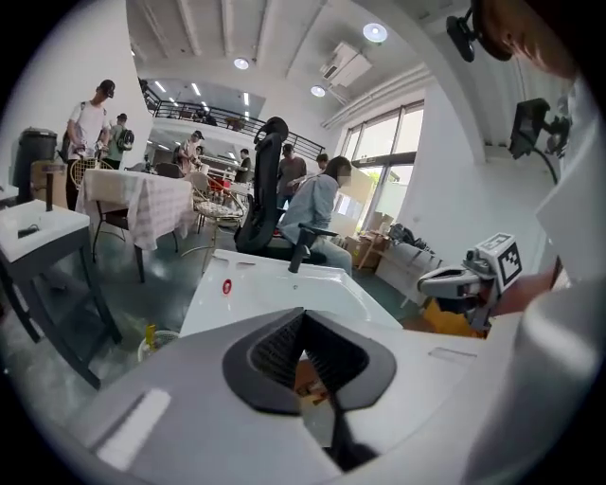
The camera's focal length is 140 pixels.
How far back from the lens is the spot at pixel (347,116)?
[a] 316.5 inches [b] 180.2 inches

b

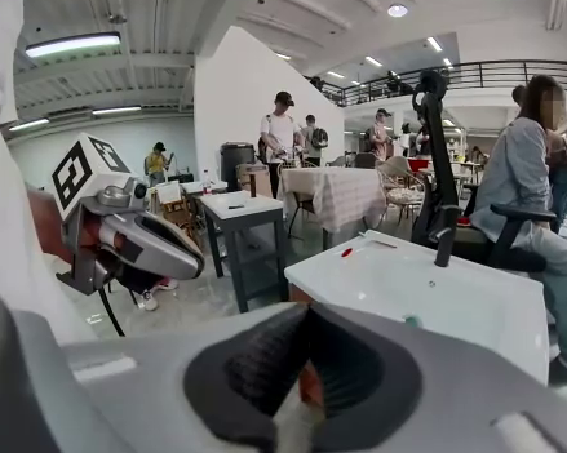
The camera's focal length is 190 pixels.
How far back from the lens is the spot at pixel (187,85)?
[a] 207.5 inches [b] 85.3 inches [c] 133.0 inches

c

